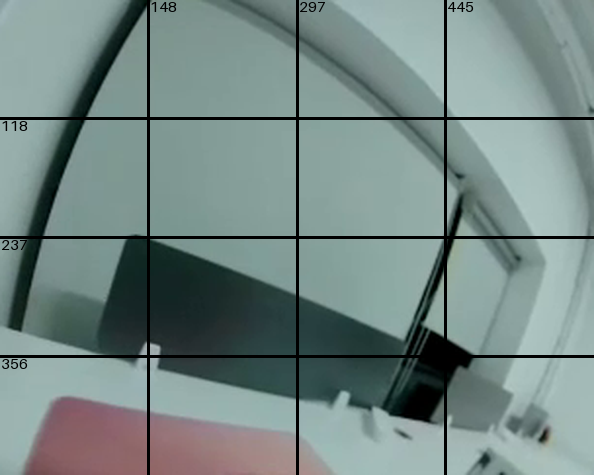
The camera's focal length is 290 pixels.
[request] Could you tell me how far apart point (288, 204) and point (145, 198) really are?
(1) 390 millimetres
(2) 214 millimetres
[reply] 1
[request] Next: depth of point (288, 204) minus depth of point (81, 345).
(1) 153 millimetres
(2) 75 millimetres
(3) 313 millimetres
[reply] 3
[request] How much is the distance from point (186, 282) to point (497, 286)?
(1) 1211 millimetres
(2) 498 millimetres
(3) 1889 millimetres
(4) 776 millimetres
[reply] 3
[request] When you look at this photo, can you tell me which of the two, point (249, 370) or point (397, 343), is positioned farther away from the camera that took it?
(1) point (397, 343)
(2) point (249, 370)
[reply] 1
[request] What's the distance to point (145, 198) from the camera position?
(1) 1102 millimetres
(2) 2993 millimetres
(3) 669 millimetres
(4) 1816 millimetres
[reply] 3
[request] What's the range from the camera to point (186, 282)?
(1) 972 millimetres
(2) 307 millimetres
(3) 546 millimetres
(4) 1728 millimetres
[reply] 3
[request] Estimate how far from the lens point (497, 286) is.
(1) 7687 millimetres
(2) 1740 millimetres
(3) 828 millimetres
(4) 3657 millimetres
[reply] 2
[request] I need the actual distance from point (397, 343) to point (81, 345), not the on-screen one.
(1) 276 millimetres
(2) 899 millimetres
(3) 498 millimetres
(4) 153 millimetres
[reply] 2
